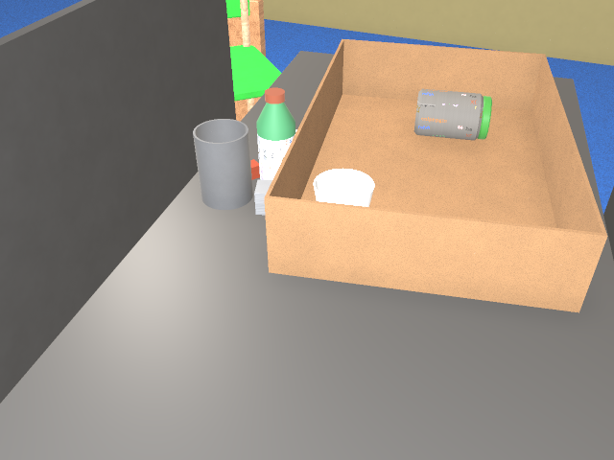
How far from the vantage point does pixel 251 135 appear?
1.106 metres

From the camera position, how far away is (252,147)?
1.070m

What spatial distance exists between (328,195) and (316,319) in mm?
215

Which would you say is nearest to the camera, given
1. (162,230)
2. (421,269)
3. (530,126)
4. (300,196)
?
(421,269)

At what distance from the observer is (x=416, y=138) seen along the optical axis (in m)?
1.089

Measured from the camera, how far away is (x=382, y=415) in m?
0.603

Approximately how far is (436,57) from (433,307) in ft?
2.062

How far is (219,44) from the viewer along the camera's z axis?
1473mm

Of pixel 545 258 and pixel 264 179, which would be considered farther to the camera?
pixel 264 179

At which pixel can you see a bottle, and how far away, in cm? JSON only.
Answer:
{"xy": [273, 132], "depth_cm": 87.6}

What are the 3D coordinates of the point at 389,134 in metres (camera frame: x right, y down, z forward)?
(0.155, -0.181, 1.102)

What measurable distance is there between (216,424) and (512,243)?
1.275 feet

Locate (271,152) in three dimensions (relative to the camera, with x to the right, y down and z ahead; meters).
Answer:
(-0.055, -0.118, 0.897)

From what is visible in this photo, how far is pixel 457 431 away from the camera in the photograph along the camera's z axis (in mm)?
586

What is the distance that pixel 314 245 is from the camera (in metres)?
0.744

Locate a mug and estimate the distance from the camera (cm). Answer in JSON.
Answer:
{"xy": [224, 163], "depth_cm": 85.9}

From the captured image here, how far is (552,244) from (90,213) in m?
0.778

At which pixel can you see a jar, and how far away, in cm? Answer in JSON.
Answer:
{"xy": [453, 114], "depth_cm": 103.1}

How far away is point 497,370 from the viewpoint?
648 millimetres
